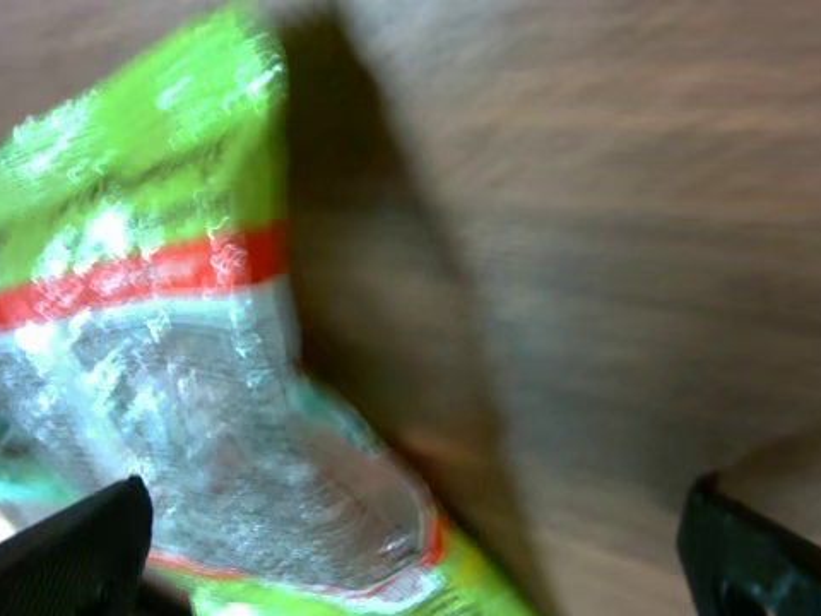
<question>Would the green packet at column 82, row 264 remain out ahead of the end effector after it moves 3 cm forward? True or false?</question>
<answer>false</answer>
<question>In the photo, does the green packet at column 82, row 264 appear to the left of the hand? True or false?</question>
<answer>true</answer>
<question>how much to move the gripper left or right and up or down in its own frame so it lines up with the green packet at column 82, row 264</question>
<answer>left 5.8 cm, then up 3.8 cm</answer>
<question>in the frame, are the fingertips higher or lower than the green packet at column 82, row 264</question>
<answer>lower</answer>
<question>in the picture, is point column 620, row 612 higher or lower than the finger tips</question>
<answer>lower</answer>
